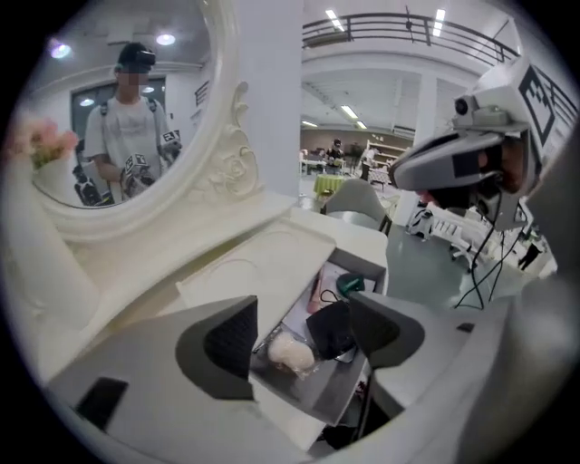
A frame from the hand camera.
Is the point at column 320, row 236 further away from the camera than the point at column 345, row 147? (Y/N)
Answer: N
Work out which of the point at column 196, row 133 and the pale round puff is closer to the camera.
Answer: the pale round puff
